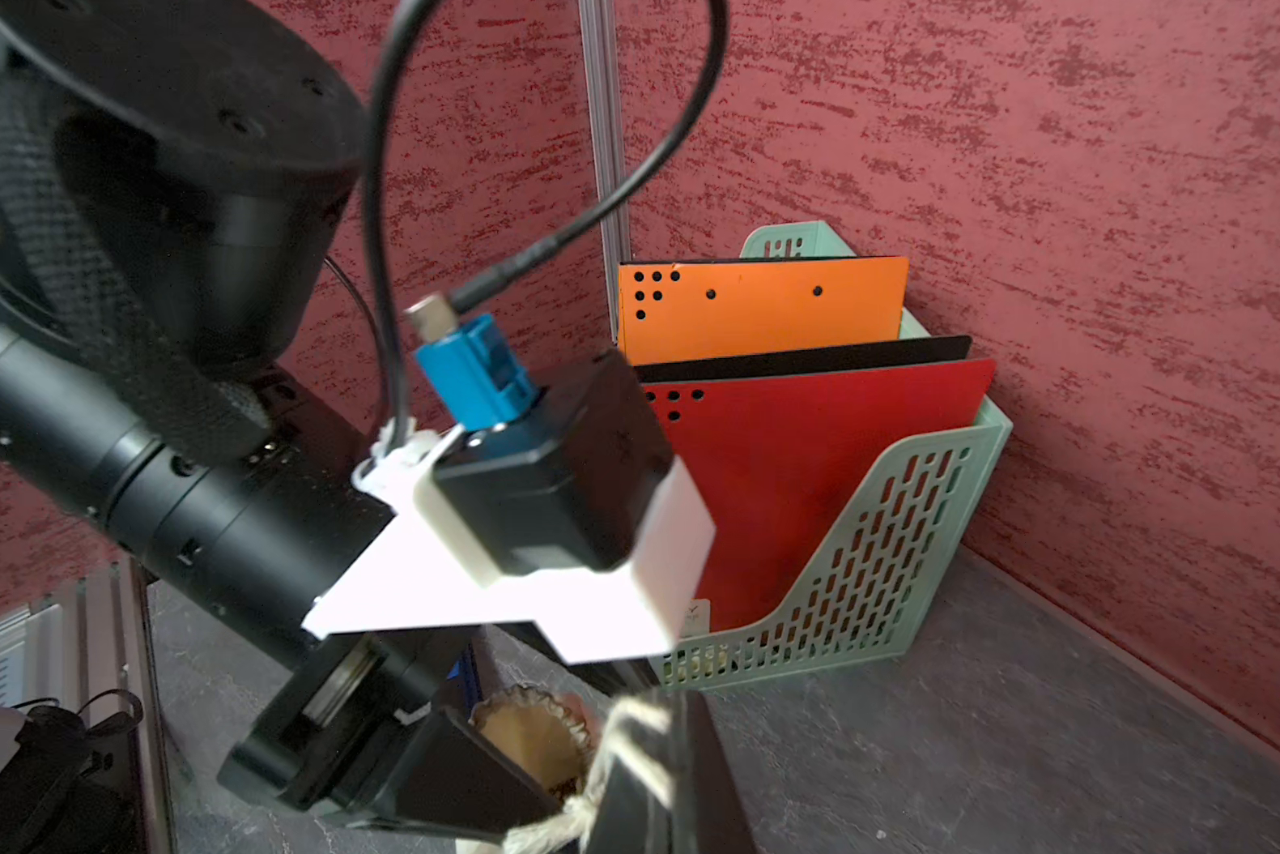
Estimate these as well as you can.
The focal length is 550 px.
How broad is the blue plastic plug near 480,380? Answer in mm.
14 millimeters
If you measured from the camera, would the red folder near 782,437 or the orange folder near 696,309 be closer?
The red folder
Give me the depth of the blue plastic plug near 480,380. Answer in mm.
91 millimeters
